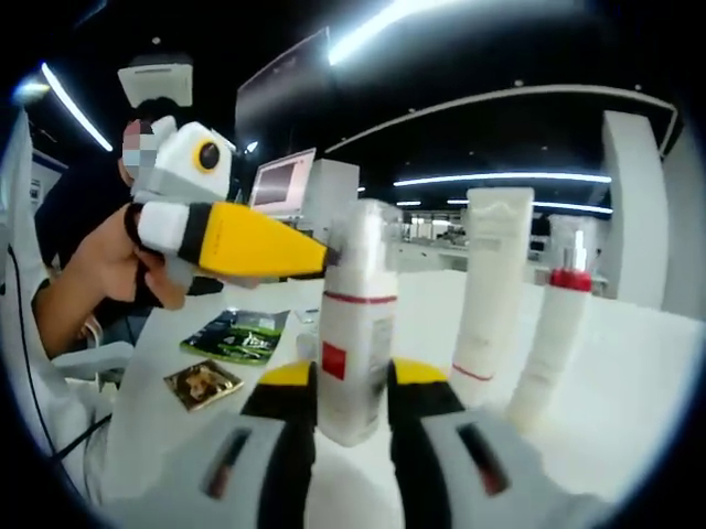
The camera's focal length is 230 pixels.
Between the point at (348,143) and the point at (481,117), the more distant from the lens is the point at (348,143).
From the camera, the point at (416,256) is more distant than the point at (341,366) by 2.88 m.
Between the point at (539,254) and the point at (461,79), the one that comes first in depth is the point at (461,79).
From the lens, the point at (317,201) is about 4.93 m away.
